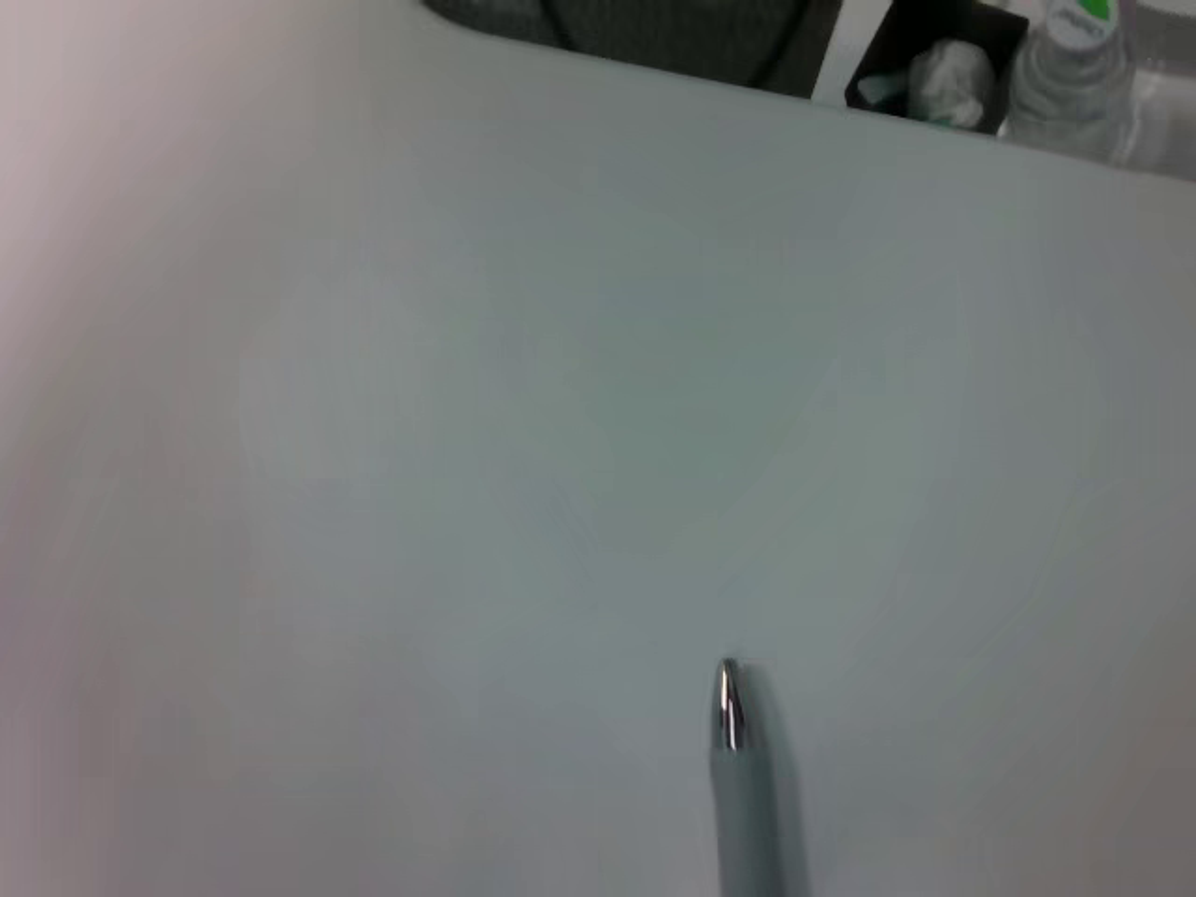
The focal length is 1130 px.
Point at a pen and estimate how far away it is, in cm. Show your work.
Position in the image: (740, 774)
Edge pixels: (713, 780), (771, 775)
Span in pixels = √((771 - 713)² + (780 - 775)²) = 58 px
Real span ≈ 1.2 cm
Distance = focal length × real span / span in pixels = 1130 × 1.2 / 58 = 23.4 cm
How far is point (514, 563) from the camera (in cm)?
25.9
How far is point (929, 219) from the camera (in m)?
0.24
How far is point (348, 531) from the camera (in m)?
0.27
